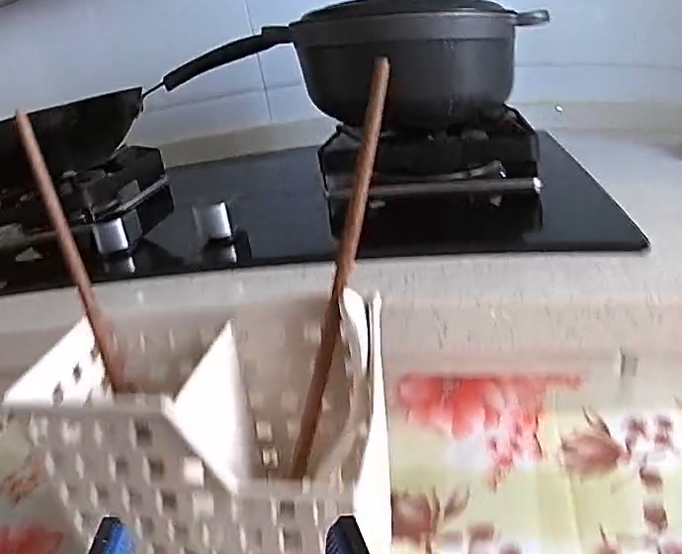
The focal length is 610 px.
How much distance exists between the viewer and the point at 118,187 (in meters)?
0.691

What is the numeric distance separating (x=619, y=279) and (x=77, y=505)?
348 mm

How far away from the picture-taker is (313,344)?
27.7cm

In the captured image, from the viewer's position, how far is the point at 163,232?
589mm

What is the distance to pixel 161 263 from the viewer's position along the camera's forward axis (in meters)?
0.504

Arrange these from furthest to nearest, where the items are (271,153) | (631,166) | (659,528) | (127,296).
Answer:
(271,153) > (631,166) > (127,296) > (659,528)

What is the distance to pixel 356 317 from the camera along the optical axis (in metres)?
0.253

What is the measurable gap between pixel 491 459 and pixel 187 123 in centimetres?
78.8

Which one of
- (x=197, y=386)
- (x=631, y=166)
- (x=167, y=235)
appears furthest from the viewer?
(x=631, y=166)

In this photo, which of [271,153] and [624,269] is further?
[271,153]

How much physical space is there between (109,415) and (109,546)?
0.429 ft

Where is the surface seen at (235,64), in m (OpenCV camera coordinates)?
(-0.154, -0.344, 0.927)

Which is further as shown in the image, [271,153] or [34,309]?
[271,153]

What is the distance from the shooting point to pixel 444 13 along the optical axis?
0.505 m

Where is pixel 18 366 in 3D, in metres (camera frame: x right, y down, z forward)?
(-0.265, 0.069, 0.451)

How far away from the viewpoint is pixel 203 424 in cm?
24.6

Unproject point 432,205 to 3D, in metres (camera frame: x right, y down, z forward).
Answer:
(0.083, -0.065, 0.545)

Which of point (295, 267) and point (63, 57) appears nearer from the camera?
point (295, 267)

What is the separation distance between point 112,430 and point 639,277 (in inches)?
13.22

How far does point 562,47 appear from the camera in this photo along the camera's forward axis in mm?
842

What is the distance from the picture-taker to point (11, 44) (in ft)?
3.093

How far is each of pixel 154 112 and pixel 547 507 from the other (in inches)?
34.63

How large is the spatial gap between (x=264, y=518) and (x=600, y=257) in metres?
0.308
